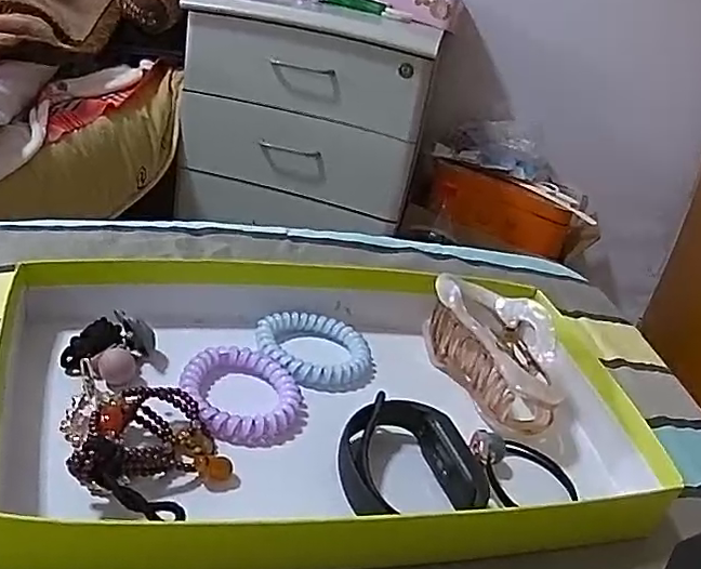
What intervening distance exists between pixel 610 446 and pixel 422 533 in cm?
14.7

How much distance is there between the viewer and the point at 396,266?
426mm

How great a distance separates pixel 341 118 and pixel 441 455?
2.797 feet

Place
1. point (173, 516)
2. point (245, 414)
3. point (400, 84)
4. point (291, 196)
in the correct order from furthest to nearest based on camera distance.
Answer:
1. point (291, 196)
2. point (400, 84)
3. point (245, 414)
4. point (173, 516)

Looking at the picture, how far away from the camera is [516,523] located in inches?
8.79

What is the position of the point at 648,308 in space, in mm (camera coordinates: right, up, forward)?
(733, -19, 1512)

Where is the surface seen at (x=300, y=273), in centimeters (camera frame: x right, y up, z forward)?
(-2.4, 0.5, 32.7)

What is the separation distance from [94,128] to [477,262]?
0.679 meters

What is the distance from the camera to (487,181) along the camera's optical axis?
1282mm

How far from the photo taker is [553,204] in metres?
1.279

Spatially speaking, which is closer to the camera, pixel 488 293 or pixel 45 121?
pixel 488 293

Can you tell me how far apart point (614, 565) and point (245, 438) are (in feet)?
0.556

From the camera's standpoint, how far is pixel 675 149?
1.389 m

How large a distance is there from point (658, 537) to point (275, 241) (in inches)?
10.83

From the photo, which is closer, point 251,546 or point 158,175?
point 251,546

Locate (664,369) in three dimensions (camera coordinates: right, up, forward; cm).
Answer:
(22.0, -4.4, 42.2)

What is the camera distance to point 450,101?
144.9 centimetres

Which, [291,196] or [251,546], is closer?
[251,546]

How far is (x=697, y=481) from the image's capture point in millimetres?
325

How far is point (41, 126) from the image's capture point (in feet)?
2.752

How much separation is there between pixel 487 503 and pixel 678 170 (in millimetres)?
1416

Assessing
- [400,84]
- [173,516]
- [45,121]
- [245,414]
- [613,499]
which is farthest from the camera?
[400,84]

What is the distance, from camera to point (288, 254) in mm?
403
